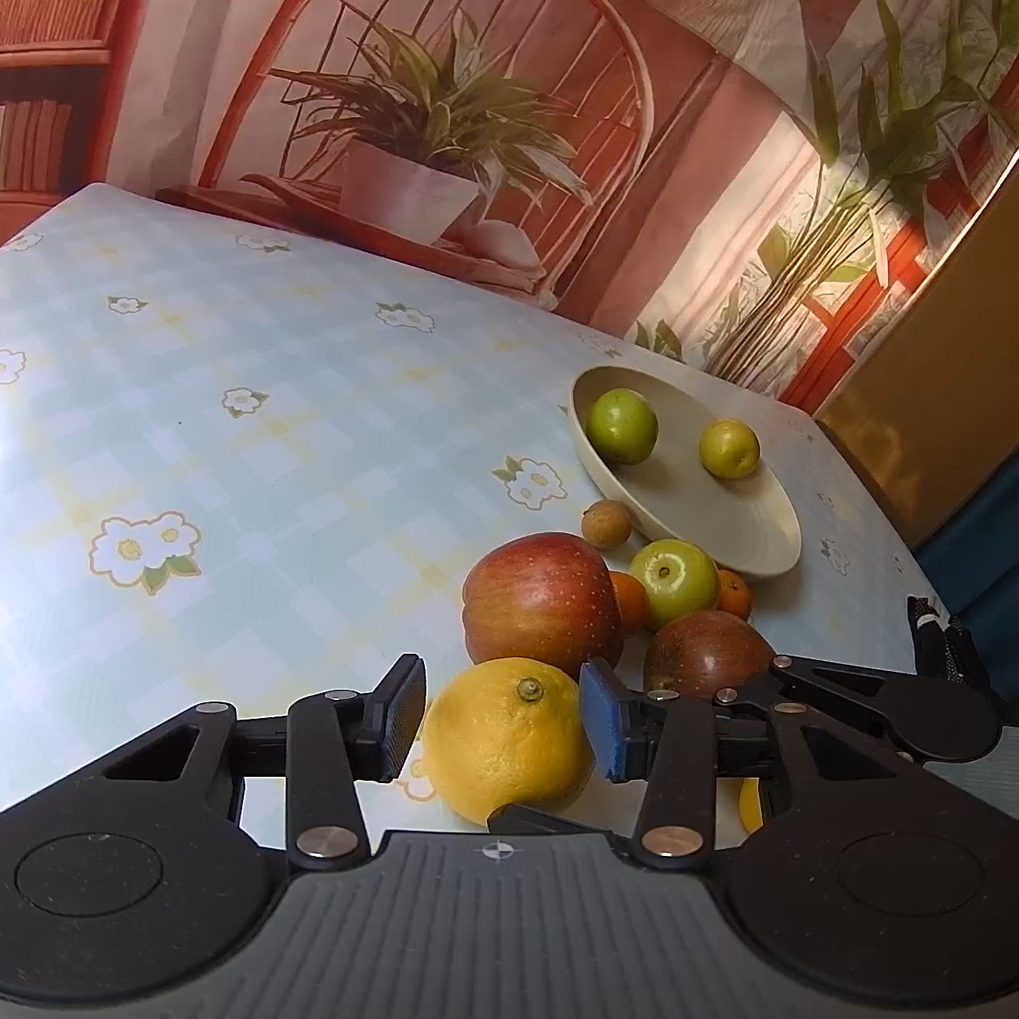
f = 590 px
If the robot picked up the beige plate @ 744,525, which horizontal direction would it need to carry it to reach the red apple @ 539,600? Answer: left
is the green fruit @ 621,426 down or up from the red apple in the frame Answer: up
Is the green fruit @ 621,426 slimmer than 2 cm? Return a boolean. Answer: false
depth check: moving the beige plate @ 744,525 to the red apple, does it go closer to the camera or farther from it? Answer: closer
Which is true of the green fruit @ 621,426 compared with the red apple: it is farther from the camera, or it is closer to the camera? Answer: farther
